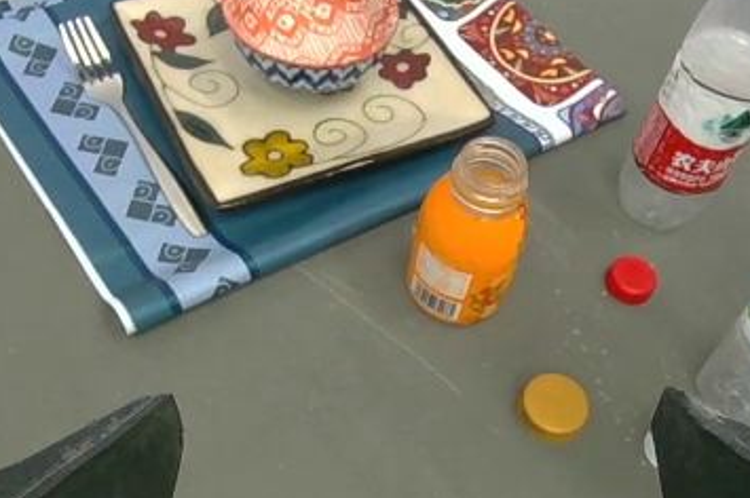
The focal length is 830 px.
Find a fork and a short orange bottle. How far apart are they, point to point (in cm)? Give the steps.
Fork: pixel (85, 43), depth ~ 57.8 cm
Short orange bottle: pixel (474, 212), depth ~ 43.2 cm
Difference in the image plane ~ 29.5 cm
Depth difference = 57.8 - 43.2 = 14.6 cm
Distance = sqrt(difference in the image plane**2 + depth difference**2) = sqrt(29.5**2 + 14.6**2) = 32.9 cm
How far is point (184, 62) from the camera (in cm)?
57.6
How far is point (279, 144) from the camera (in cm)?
54.9
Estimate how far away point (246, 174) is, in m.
0.527
